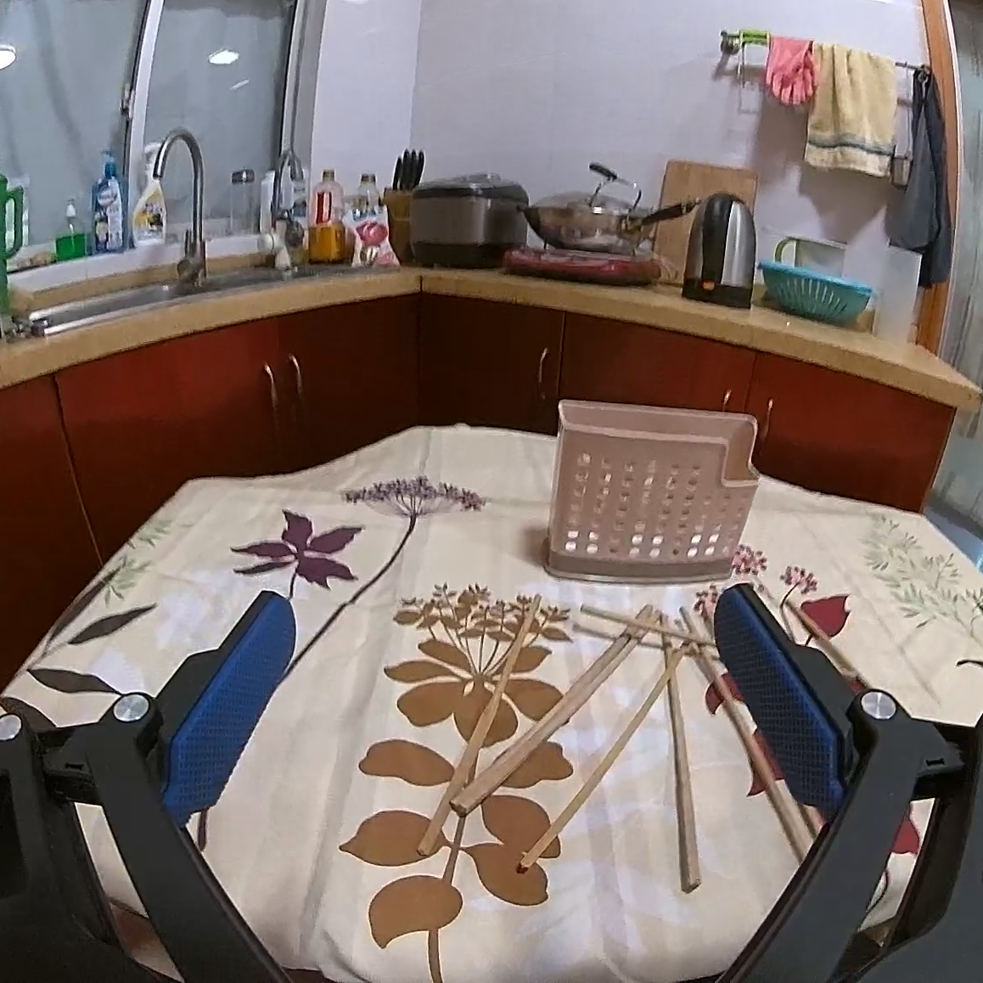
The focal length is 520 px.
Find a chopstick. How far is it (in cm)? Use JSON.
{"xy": [676, 655], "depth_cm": 35.9}
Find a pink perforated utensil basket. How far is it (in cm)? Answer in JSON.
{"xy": [652, 490], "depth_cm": 41.6}
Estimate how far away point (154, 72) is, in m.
0.933
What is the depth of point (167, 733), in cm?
6.2
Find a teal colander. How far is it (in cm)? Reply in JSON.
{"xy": [812, 294], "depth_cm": 92.1}
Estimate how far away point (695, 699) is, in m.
0.328
